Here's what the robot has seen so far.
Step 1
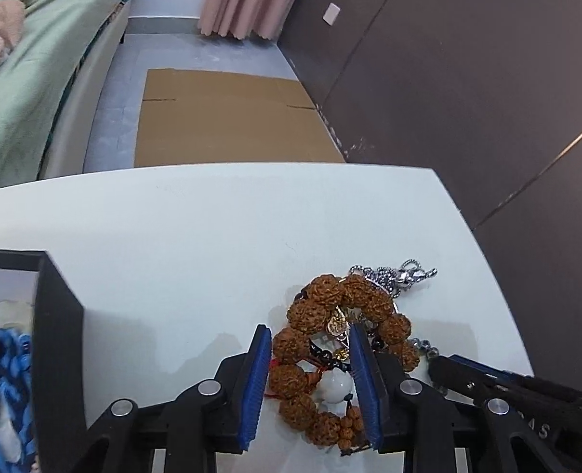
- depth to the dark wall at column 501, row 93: 49.3 centimeters
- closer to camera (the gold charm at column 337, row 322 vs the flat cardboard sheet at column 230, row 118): the gold charm
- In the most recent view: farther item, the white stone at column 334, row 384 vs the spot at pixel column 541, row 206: the spot at pixel column 541, row 206
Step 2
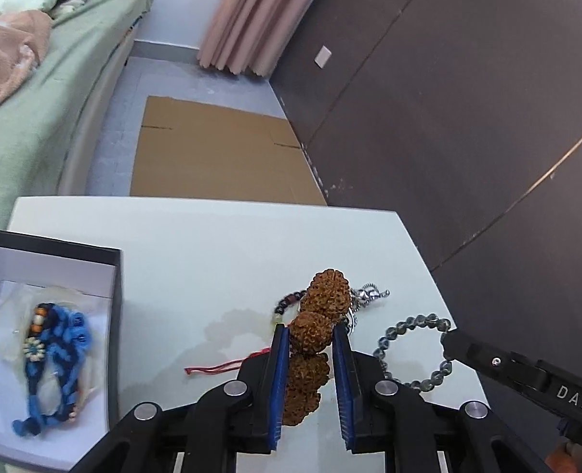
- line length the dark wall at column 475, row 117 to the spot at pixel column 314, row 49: 94.2 centimeters
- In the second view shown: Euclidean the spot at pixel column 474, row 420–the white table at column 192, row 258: 21.3 centimeters
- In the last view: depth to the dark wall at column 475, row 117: 60.9 centimeters
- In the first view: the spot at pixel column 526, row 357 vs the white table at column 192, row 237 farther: the spot at pixel column 526, row 357
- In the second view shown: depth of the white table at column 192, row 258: 22.5 centimeters
